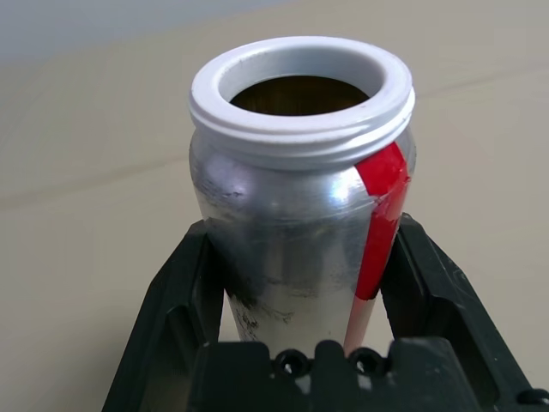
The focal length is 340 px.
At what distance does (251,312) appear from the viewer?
0.10 metres

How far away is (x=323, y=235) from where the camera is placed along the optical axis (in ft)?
0.24

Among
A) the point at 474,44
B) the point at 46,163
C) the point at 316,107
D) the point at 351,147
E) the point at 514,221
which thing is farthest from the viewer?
the point at 474,44

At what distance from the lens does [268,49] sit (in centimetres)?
8.9

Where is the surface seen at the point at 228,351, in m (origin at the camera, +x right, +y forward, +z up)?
(-0.009, 0.065, -0.028)

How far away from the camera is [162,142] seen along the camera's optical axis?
1.310ft

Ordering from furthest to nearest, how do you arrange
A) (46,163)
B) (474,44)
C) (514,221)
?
(474,44), (46,163), (514,221)

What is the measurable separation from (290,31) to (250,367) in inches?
27.07

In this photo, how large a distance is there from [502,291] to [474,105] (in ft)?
0.87

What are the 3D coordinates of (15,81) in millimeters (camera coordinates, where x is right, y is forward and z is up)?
(-460, 586, 221)

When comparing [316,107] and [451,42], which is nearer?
[316,107]

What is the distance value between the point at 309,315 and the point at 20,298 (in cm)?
26.1

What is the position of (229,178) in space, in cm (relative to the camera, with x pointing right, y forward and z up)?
(-1.0, 7.4, 0.6)

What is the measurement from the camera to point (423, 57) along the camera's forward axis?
1.682 ft

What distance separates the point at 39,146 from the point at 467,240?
483 mm

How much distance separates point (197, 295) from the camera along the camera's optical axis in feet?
0.28

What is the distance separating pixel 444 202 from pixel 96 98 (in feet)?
1.62

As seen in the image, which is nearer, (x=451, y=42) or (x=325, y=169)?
(x=325, y=169)

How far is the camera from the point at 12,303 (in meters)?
0.25

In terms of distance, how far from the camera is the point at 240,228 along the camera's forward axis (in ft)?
0.26

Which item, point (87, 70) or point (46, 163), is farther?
point (87, 70)

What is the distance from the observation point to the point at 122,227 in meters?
0.30

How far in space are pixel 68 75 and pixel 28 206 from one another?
0.36 meters
